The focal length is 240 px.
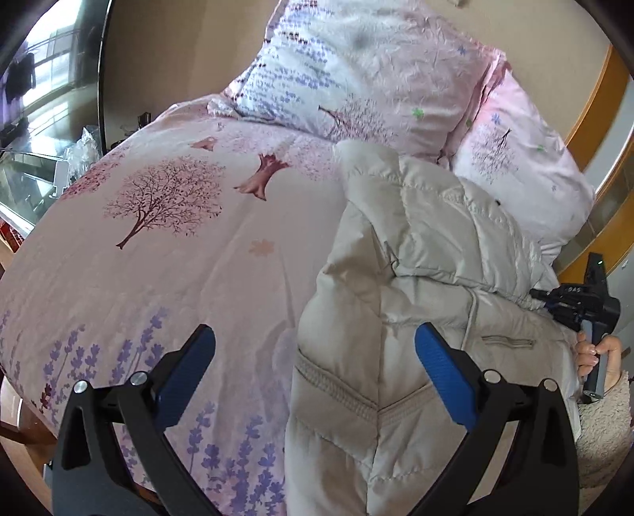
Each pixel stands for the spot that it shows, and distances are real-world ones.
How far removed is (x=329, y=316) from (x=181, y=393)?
97 mm

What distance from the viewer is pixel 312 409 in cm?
11.1

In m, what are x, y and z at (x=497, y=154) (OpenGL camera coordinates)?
(0.402, 0.230, -0.387)

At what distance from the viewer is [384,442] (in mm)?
105

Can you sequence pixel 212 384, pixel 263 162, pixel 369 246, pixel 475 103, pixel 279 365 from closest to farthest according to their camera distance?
pixel 212 384, pixel 279 365, pixel 369 246, pixel 263 162, pixel 475 103

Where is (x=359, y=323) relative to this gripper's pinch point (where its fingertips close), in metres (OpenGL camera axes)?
(0.028, -0.006, -0.018)

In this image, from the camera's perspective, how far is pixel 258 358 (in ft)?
0.49

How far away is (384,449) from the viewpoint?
0.10 meters

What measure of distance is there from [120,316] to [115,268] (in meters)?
0.04

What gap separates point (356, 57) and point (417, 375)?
17.78 inches

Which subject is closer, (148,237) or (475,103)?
(148,237)

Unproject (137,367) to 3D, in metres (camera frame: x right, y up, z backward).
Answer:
(-0.114, -0.069, -0.113)

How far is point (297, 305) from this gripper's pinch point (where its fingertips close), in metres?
0.06

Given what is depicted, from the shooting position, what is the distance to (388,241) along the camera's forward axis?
0.660 ft

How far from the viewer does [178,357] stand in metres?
0.07

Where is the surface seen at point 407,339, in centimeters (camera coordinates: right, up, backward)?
(6.3, -5.5, -15.2)

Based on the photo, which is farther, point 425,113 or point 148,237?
point 425,113

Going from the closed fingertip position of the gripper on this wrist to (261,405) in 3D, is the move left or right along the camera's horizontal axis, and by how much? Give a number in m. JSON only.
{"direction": "left", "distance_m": 0.034}

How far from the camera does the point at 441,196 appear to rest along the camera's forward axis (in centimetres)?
25.0

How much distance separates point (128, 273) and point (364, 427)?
0.19 meters

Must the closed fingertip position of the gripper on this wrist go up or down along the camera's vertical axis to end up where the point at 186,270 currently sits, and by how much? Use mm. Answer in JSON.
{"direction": "up", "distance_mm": 26}

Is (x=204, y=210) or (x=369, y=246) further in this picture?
(x=204, y=210)

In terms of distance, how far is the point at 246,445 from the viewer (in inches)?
4.36

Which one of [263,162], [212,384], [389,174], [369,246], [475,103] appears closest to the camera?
[212,384]

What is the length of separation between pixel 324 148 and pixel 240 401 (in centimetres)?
37.7

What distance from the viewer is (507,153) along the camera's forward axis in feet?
1.24

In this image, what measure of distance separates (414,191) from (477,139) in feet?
1.15
